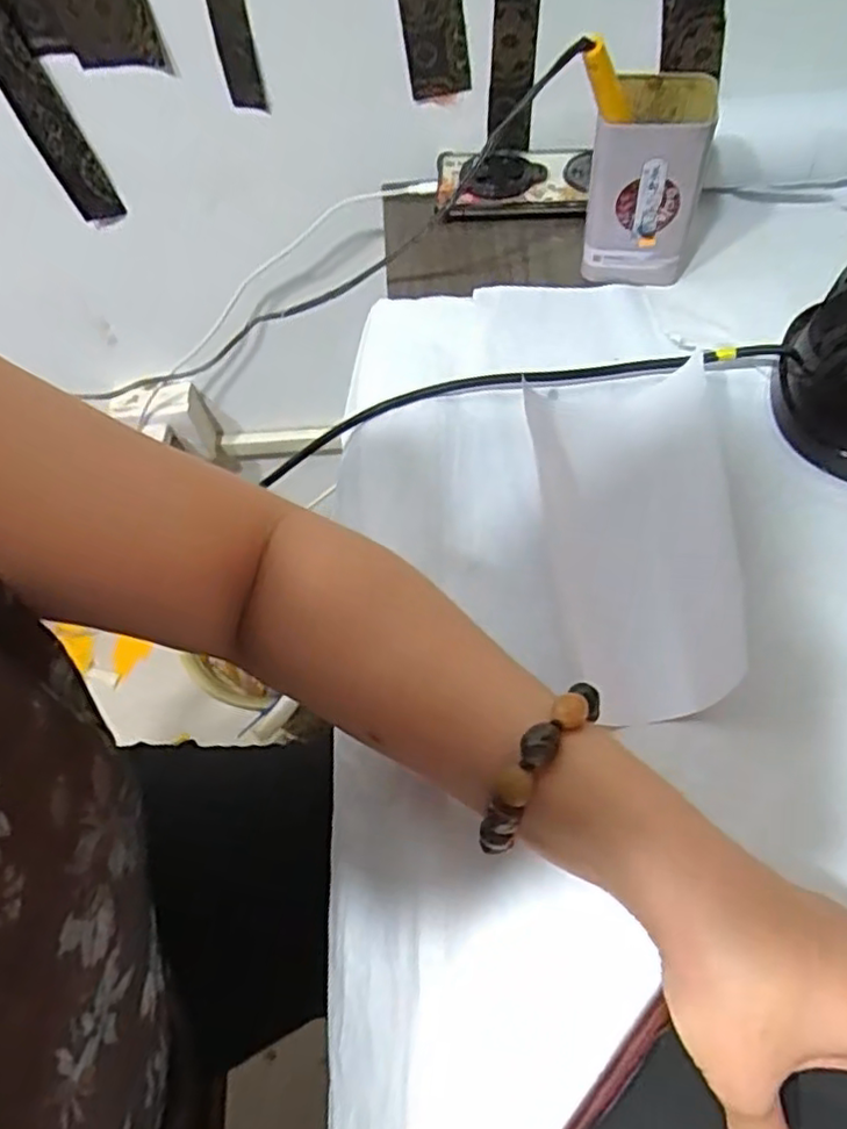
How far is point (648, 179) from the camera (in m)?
0.470
